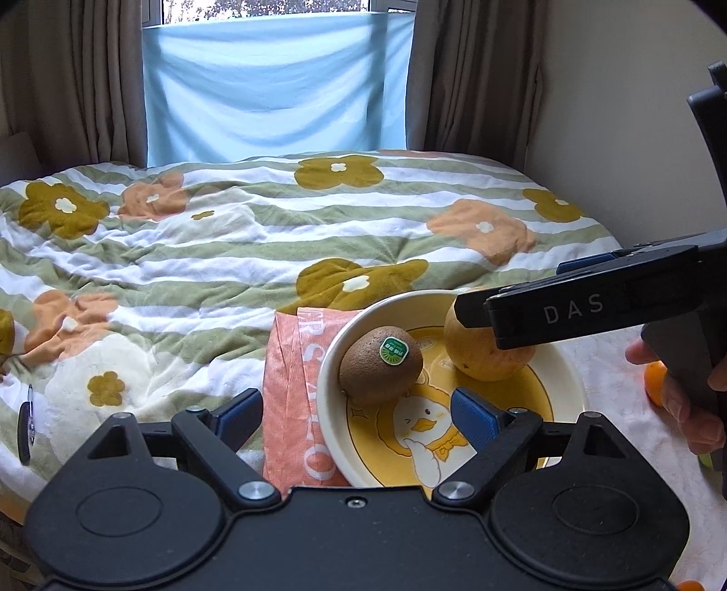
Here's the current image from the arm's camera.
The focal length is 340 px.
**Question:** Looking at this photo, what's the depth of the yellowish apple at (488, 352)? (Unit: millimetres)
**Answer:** 216

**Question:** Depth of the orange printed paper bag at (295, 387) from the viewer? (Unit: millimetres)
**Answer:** 241

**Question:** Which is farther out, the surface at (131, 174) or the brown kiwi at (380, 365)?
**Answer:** surface at (131, 174)

